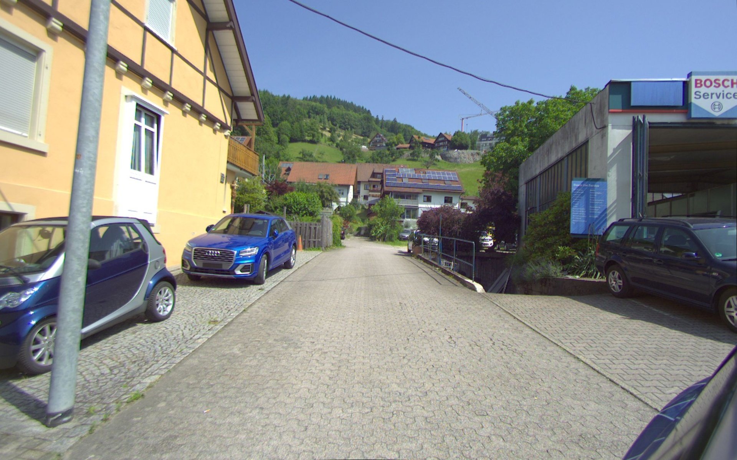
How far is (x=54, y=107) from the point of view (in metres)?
6.80

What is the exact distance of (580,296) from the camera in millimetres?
7612

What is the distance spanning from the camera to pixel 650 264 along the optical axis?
657 cm

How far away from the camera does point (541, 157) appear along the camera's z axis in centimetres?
1660

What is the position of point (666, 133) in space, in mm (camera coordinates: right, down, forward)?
(9624, -2832, 12104)

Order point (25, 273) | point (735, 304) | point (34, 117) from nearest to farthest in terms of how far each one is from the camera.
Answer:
1. point (25, 273)
2. point (735, 304)
3. point (34, 117)

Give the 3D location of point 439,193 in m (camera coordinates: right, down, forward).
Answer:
(14.10, -5.84, 71.02)

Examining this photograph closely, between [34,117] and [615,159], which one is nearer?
[34,117]

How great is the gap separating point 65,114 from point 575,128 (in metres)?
14.0

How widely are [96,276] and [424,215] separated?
17.2 m

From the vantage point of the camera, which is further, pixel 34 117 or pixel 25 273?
pixel 34 117

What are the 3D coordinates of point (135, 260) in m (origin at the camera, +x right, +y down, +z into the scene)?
(-3.08, 0.45, 5.15)

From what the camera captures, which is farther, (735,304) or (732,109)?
(732,109)

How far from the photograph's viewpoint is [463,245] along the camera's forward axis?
838 inches

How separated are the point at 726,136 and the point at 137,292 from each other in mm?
17315

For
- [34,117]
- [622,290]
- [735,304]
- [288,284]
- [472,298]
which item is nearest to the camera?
[735,304]

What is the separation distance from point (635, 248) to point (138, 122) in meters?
10.7

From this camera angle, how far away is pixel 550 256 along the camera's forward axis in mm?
10785

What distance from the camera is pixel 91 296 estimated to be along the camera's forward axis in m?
4.41

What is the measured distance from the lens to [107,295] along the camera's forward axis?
4.65 m

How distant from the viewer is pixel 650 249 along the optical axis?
663 cm

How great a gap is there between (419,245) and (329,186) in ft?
155

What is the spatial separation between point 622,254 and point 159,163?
10379 mm
